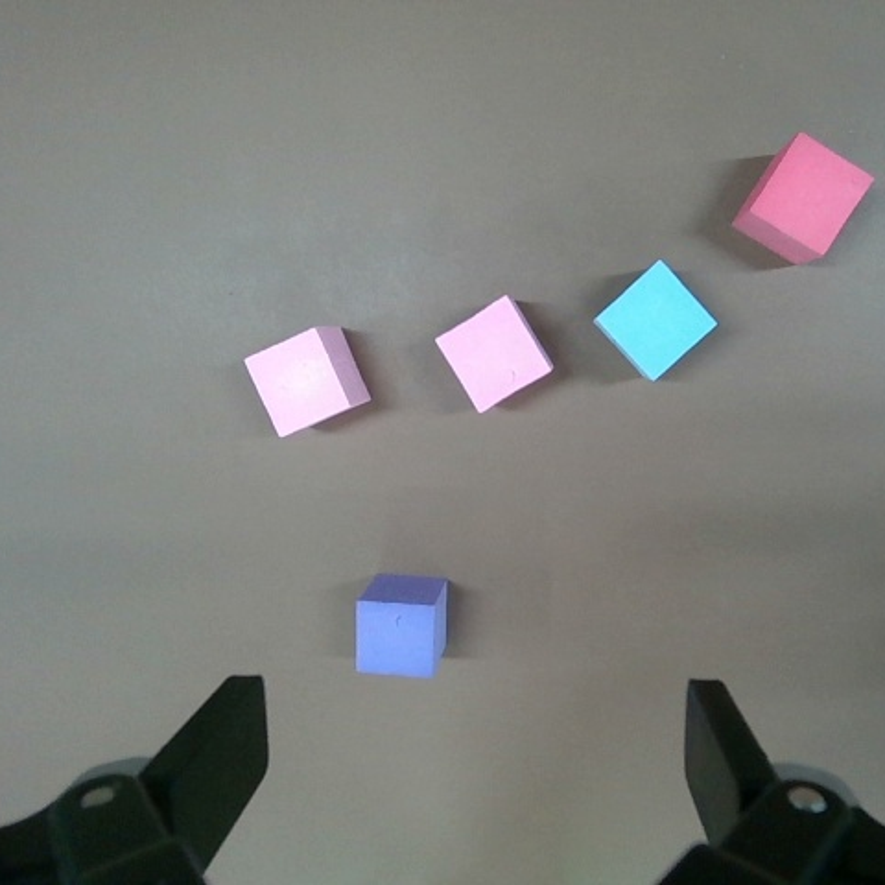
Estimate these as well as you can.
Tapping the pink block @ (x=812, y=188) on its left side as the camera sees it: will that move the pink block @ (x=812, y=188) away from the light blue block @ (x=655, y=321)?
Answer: yes
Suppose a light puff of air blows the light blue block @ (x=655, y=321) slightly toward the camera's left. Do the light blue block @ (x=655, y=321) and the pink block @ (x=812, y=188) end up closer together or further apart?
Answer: further apart
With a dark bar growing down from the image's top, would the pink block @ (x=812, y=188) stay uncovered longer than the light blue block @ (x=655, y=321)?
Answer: no
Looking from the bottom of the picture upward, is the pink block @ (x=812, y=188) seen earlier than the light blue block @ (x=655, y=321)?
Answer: no
